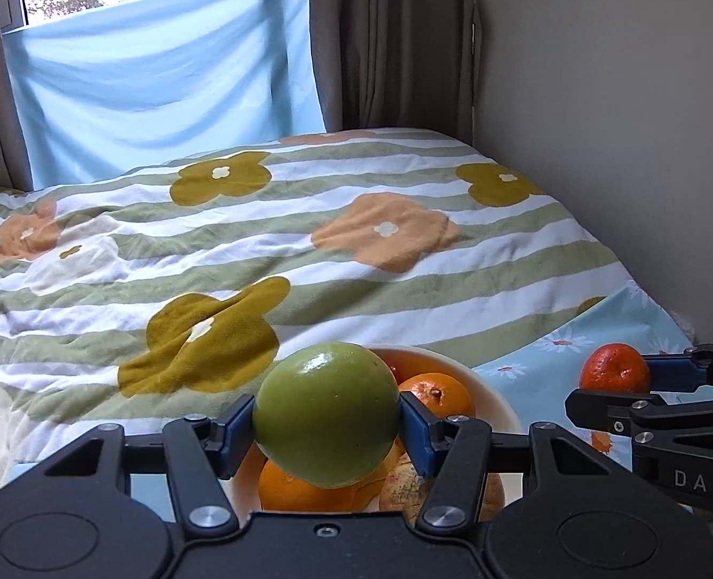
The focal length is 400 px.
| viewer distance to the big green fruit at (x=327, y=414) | 11.7 cm. |
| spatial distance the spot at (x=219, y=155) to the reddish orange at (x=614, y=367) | 112.9 cm. |
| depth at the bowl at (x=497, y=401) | 26.6 cm. |
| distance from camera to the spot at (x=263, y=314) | 59.6 cm. |
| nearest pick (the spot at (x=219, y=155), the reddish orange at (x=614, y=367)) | The reddish orange at (x=614, y=367). |
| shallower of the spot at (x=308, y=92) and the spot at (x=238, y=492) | The spot at (x=238, y=492). |
